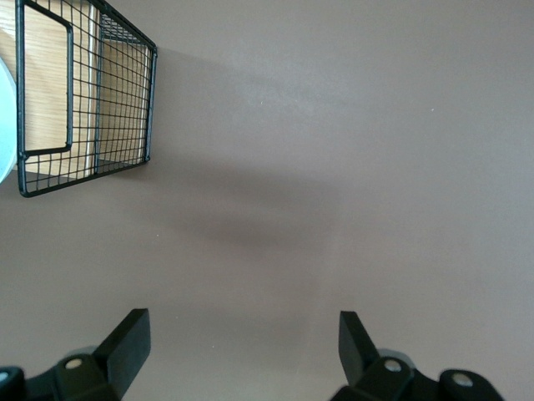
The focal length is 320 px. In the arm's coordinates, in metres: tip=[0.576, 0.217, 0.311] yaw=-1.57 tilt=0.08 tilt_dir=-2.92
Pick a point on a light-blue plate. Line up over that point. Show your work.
Light-blue plate: at (8, 142)
Going straight down, the gripper lands at: (255, 201)
Offset right in the picture: about -0.218 m
Offset up in the picture: about 0.090 m
Picture right, in the arm's axes = (cos(yaw), sin(yaw)) = (cos(-1.57), sin(-1.57)) = (0.001, -1.000)
Picture up, in the arm's axes = (-sin(yaw), cos(yaw)) = (1.000, 0.001)
Move = offset right * picture right + offset up * picture up = -0.218 * (0.001, -1.000) + 0.090 * (1.000, 0.001) = (0.090, 0.218) m
Goal = tip + move = (0.576, 0.217) + (0.090, 0.218) = (0.666, 0.435) m
Length of the move = sqrt(0.090^2 + 0.218^2) = 0.236 m
Lined up before moving (within 0.02 m)? 0.236 >= 0.02, so no
